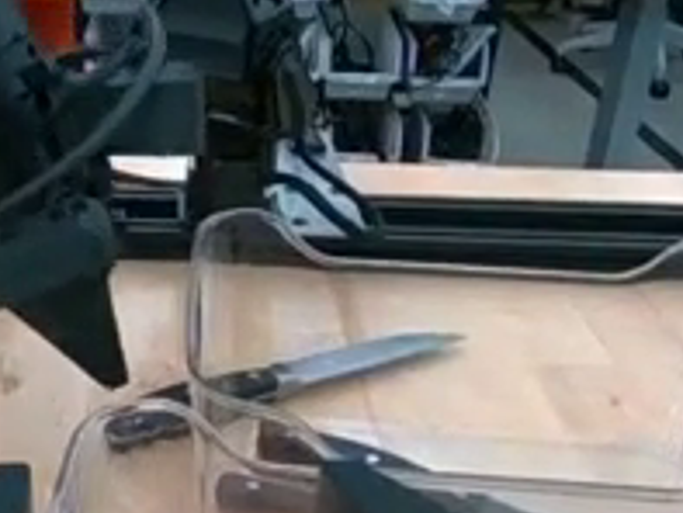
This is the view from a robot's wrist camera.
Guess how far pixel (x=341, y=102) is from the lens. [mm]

It's about 2562 millimetres away.

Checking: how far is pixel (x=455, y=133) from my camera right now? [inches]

I'd say 105.5 inches.

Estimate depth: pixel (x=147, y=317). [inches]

That's 25.4 inches.

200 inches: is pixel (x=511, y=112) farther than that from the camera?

no

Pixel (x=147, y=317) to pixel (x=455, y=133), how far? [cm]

roughly 209.0 centimetres

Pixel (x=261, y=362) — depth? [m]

Somewhere near 0.607 metres.

